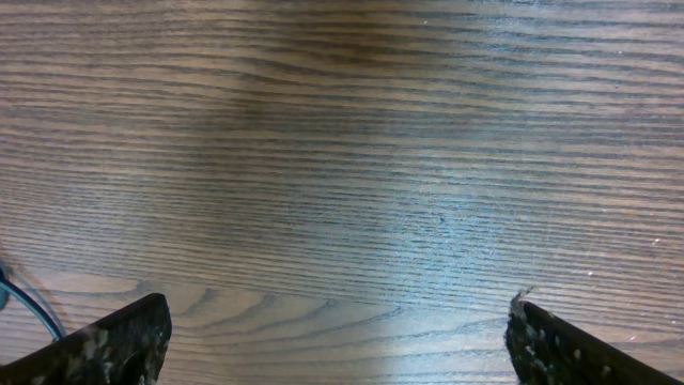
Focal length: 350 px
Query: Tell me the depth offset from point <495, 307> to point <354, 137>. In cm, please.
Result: -2.5 cm
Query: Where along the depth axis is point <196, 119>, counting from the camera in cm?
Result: 13.4 cm
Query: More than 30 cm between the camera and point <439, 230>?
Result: no
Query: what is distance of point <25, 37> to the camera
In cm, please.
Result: 13.0 cm
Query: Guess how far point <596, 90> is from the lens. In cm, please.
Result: 10.8 cm
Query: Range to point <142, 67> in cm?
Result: 12.8 cm
